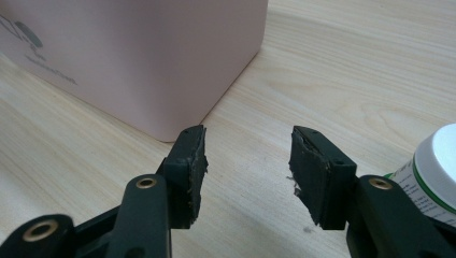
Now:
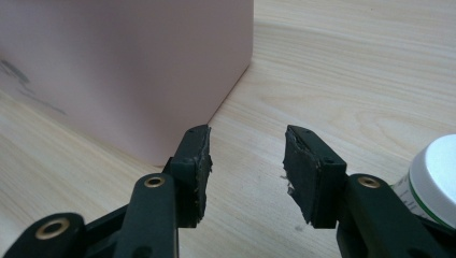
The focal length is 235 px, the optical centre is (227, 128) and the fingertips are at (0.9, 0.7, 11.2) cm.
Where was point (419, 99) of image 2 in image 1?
[423, 95]
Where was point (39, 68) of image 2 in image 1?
[57, 31]
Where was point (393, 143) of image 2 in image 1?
[395, 135]
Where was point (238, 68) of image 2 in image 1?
[246, 56]
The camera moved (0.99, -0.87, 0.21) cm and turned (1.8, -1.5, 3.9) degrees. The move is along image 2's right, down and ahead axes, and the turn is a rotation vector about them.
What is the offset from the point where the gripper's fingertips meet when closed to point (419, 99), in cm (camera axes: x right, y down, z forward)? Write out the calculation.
In image 1: (423, 95)
Lens distortion: small
Corrected for the turn = (423, 95) rotated by (-1.8, 1.5, -3.9) degrees = (430, 88)
Parallax in x = 430 − 419 = 11 px
Pixels from centre = 430 − 227 = 203 px
Depth = (focal length × move right − pixels from centre × move ahead) / parallax = (235 × 0.99 − 203 × 0.21) / 11 = (232.65 − 42.63) / 11 = 190.02 / 11 = 17.3 cm
Right of the camera ≈ 14.3 cm
Down from the camera ≈ -2.2 cm
Offset = (right, down, depth) − fingertips = (14.3, -2.2, 17.3) − (0.9, 0.7, 11.2) = (13.4, -2.9, 6.1) cm
Between the fingers? no
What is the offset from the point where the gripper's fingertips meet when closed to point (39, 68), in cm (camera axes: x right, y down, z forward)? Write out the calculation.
In image 1: (57, 31)
Lens distortion: small
Corrected for the turn = (57, 31) rotated by (-1.8, 1.5, -3.9) degrees = (62, 52)
Parallax in x = 62 − 39 = 23 px
Pixels from centre = 62 − 227 = -165 px
Depth = (focal length × move right − pixels from centre × move ahead) / parallax = (235 × 0.99 − (-165) × 0.21) / 23 = (232.65 − (-34.65)) / 23 = 267.3 / 23 = 11.6 cm
Right of the camera = (x − centre x) × depth / focal length = (39 − 227) × 11.6 / 235 = -9.3 cm
Down from the camera = (y − centre y) × depth / focal length = (68 − 128) × 11.6 / 235 = -3.0 cm
Offset = (right, down, depth) − fingertips = (-9.3, -3.0, 11.6) − (0.9, 0.7, 11.2) = (-10.2, -3.7, 0.4) cm
Between the fingers? no
